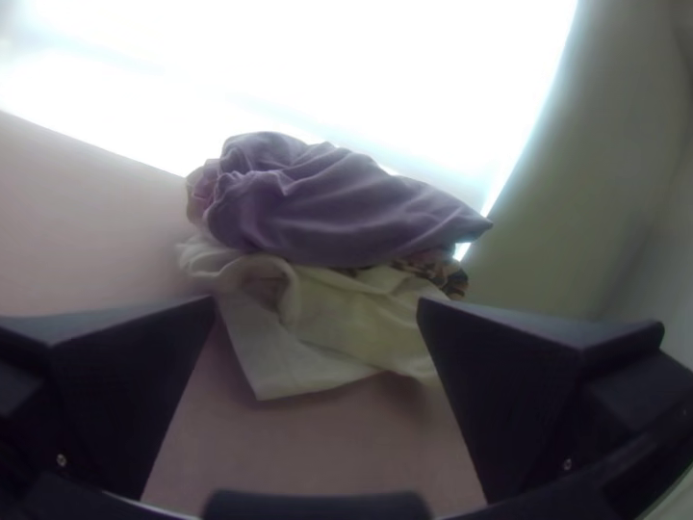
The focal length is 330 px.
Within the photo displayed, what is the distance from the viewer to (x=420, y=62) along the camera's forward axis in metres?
0.60

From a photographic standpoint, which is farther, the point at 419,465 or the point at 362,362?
the point at 362,362

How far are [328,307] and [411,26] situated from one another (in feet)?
2.02

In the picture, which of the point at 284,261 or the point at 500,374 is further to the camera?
the point at 284,261

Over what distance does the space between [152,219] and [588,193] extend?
1130mm

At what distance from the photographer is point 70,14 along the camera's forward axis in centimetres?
37.2

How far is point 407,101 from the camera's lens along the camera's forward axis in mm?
638

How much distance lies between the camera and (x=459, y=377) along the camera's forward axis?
83 mm

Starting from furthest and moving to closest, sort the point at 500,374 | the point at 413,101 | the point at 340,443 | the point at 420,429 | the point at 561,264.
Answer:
1. the point at 561,264
2. the point at 413,101
3. the point at 420,429
4. the point at 340,443
5. the point at 500,374

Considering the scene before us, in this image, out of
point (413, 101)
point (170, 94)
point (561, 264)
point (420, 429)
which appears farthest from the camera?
point (561, 264)

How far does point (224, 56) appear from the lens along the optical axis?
52.0cm

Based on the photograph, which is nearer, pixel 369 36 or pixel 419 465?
pixel 419 465

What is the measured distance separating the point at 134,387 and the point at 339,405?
22.3 centimetres

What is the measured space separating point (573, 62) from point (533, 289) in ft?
2.34

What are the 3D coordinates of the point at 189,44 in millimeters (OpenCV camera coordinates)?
(-303, -415, 490)

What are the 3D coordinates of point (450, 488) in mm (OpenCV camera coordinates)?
(90, 192, 217)

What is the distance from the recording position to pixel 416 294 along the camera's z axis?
321 mm

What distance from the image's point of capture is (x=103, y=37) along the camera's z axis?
0.43m

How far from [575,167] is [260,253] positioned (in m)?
0.95

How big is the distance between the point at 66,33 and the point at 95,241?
0.60 meters

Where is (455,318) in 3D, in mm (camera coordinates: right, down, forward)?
(30, 16, 86)

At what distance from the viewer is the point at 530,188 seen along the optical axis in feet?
2.58

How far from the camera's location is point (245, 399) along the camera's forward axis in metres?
0.22
